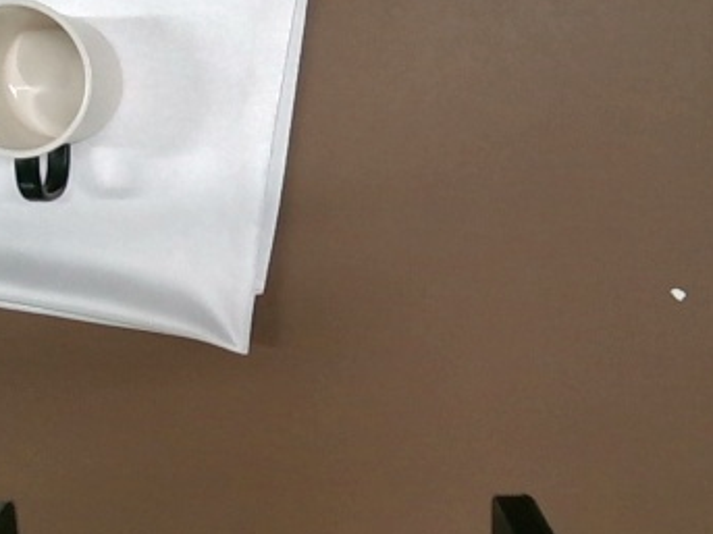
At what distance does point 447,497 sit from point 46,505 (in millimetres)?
302

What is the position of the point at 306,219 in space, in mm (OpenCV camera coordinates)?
(-36, -34, 564)

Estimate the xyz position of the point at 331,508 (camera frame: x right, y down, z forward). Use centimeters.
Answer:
(-1.9, 17.8, 60.7)

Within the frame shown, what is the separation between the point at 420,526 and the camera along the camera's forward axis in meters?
0.61

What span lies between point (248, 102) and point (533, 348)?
264mm

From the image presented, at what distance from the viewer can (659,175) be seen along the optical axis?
0.56 metres

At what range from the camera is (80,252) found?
1.848ft

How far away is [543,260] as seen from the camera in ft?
1.87

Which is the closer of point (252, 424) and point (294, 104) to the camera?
point (294, 104)

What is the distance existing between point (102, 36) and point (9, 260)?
0.571 feet

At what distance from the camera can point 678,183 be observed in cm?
56.0

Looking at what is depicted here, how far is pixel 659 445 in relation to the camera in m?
0.60

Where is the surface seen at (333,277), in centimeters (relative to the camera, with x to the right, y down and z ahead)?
(-1.7, 0.7, 57.2)

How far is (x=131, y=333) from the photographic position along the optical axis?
0.58 m

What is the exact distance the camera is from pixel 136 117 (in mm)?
548

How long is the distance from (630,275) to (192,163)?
31.6 cm

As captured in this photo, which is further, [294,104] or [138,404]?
[138,404]

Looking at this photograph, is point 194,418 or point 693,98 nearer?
point 693,98

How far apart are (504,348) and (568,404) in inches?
2.46

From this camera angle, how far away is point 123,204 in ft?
1.83

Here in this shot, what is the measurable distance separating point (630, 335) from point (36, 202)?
1.415 ft
